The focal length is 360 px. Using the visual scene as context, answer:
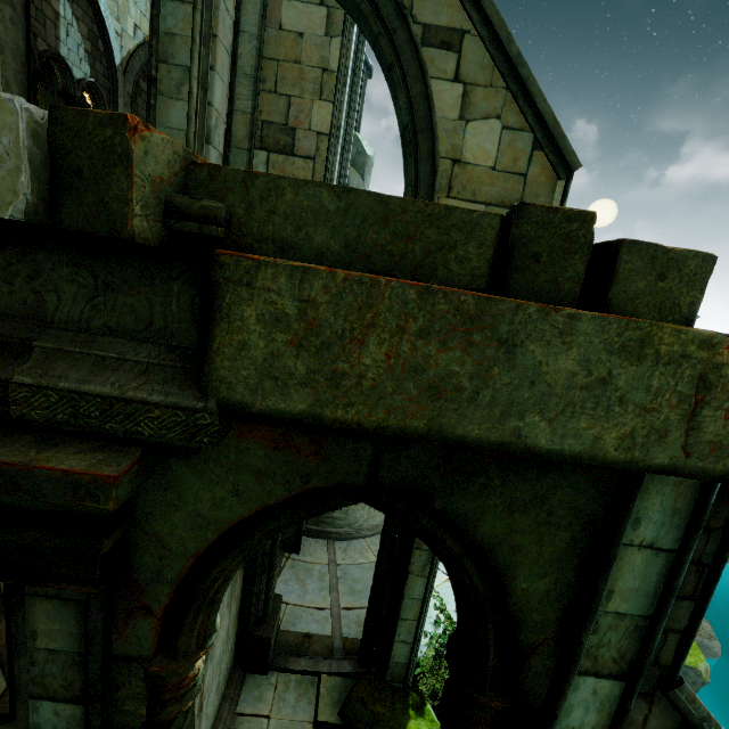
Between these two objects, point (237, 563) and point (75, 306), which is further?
point (237, 563)

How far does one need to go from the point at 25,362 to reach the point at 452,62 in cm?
610

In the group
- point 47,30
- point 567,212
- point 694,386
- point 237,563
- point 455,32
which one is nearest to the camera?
point 567,212

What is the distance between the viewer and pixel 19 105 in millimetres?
1383

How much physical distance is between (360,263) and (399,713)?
28.0ft

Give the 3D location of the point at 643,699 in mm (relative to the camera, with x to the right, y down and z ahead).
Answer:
(1867, 2249, 2443)

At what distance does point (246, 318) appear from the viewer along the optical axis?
5.60 feet

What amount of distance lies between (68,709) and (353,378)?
286 cm

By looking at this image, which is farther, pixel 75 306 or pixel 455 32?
pixel 455 32

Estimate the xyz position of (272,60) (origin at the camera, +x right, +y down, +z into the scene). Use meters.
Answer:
(-2.19, -7.25, 8.71)

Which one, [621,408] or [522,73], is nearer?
[621,408]

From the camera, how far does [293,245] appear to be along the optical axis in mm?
1740

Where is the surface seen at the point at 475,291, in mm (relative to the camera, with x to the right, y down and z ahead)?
(547, -362, 1796)

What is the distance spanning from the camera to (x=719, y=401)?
1822 millimetres

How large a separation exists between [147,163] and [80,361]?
1.02 meters

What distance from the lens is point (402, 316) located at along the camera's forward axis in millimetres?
1717

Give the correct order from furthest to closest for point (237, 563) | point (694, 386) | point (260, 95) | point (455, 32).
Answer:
1. point (260, 95)
2. point (455, 32)
3. point (237, 563)
4. point (694, 386)

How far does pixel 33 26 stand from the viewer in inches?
264

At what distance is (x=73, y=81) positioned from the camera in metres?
7.62

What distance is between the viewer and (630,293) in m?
1.74

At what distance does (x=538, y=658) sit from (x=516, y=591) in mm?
548

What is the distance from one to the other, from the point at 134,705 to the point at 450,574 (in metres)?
2.23

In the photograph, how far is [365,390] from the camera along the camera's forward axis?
1.78 meters
